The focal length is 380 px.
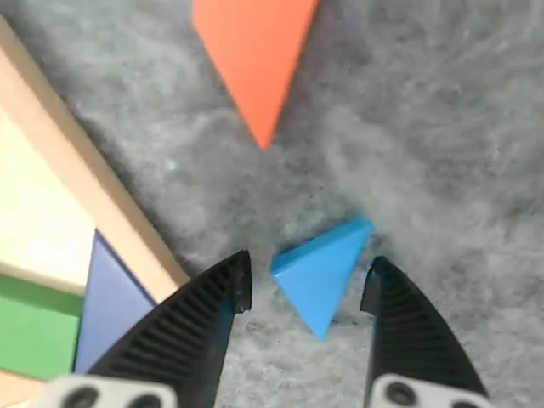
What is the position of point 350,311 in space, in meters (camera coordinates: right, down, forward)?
(0.025, 0.038, 0.135)

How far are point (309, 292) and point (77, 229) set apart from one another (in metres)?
0.075

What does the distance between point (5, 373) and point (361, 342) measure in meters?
0.130

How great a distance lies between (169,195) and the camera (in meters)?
0.116

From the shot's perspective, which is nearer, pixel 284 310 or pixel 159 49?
pixel 159 49

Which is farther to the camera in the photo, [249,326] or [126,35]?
[249,326]

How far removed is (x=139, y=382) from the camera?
0.076 metres

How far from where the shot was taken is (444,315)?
0.438ft

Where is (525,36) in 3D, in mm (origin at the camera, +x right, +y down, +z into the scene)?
(61, -42, 95)

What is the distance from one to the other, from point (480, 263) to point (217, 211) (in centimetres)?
8.6

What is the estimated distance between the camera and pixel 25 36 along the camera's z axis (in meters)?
0.099

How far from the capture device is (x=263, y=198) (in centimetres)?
11.7

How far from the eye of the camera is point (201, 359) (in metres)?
0.084

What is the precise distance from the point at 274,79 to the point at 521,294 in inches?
4.26

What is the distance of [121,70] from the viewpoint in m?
0.101

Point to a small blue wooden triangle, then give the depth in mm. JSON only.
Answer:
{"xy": [322, 272], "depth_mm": 118}

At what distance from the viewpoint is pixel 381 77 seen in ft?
0.330
